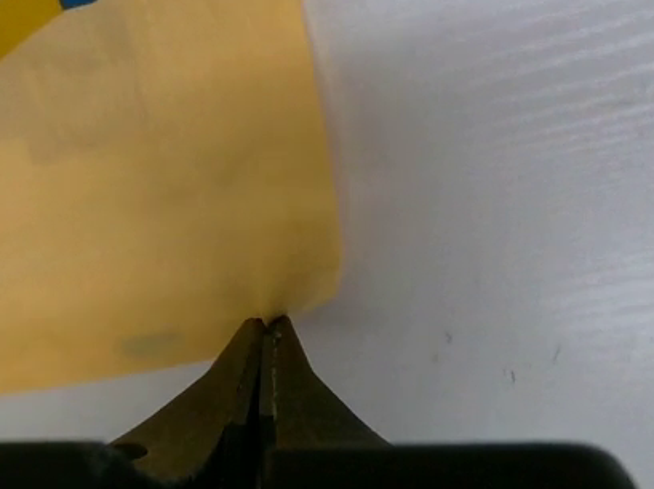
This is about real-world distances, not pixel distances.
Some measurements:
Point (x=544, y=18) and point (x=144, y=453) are 0.117 metres apart.
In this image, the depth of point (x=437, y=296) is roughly 0.159 metres.
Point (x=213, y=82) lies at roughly 0.145 metres from the camera.
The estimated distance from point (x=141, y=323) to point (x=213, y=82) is 0.068 metres.
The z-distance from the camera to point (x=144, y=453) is 0.072 metres.
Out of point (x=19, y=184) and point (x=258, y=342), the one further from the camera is point (x=19, y=184).
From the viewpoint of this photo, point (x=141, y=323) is 0.169 metres away.
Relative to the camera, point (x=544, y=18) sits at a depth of 0.135 metres.
